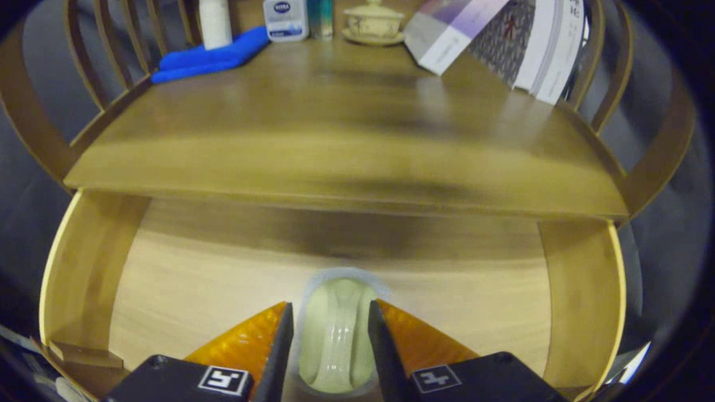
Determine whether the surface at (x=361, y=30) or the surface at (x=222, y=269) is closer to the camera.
the surface at (x=222, y=269)
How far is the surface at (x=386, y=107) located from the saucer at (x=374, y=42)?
17.9 centimeters
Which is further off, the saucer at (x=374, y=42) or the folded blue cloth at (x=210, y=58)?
the saucer
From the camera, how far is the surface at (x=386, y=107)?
18.2 centimeters
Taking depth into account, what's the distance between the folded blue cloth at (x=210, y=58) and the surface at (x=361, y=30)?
19.2 centimeters
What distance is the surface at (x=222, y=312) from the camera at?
17.8 centimeters
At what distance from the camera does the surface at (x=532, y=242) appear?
23.5 centimeters
